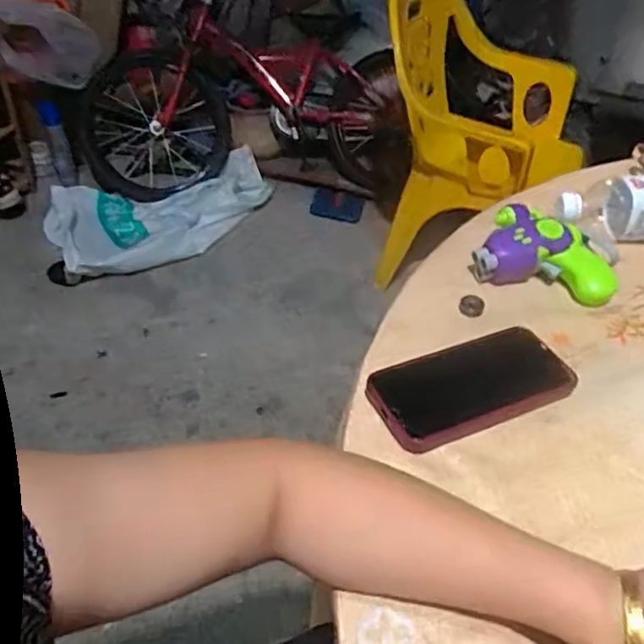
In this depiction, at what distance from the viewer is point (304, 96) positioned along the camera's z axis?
1.89 metres

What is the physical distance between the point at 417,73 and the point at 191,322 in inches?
32.10

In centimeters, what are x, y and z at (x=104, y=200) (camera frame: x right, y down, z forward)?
(-61.3, -34.1, 175.4)

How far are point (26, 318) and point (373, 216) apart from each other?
102.4cm

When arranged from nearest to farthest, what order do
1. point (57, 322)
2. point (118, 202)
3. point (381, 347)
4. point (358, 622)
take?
1. point (358, 622)
2. point (381, 347)
3. point (57, 322)
4. point (118, 202)

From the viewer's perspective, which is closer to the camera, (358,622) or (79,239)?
(358,622)

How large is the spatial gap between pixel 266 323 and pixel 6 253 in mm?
740

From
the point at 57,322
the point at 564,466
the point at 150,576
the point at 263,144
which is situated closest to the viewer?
the point at 150,576

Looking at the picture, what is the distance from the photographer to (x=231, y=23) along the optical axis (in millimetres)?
1754

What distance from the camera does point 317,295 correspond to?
5.584 feet

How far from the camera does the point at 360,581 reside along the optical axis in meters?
0.37

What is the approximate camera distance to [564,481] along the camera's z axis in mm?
443

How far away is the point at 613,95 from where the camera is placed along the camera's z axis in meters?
2.45

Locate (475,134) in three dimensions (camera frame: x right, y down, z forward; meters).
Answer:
(0.326, -0.398, 1.323)

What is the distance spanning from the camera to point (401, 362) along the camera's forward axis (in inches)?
19.87

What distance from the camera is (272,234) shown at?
1856 millimetres

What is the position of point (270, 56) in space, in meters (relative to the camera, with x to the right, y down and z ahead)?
(-0.153, -0.783, 1.835)

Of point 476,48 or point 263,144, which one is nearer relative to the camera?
point 476,48

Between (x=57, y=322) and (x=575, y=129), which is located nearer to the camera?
(x=57, y=322)

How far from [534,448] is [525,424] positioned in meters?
0.02

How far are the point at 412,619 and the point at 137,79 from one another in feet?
5.80

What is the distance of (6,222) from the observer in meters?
1.72

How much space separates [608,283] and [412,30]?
1087 mm
